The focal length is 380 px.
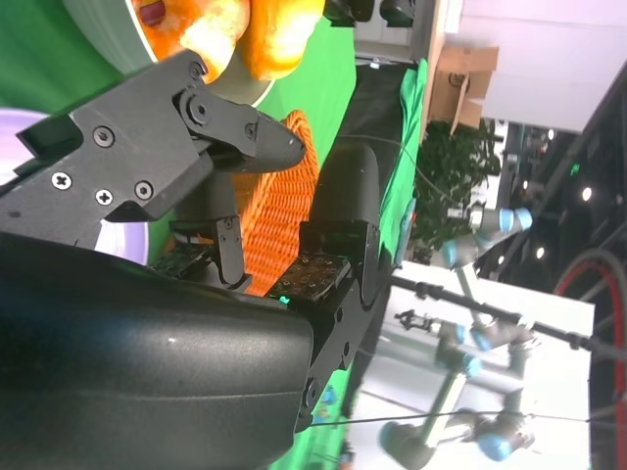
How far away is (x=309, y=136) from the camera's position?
452mm

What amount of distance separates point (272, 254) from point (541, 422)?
5.967 feet

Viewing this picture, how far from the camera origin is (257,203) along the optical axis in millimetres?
351

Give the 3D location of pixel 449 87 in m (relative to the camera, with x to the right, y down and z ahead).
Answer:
(0.785, -0.878, 2.272)

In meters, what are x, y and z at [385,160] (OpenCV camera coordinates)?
(0.200, -0.220, 1.137)

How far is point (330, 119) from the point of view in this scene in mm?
757

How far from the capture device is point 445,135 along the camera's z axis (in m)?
4.442

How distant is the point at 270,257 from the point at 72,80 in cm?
31.5

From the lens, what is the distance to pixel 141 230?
31.2cm

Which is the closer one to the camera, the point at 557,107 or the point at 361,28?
the point at 361,28

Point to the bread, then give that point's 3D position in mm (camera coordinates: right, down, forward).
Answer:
(266, 23), at (-37, -153, 275)

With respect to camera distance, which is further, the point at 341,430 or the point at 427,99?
the point at 427,99

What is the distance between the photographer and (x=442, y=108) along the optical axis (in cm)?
240.1

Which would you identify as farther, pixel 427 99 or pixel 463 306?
pixel 427 99

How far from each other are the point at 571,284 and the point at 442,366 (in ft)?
14.509

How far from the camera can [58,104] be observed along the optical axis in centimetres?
24.0

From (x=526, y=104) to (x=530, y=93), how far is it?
8.9cm

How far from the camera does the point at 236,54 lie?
1.051 feet
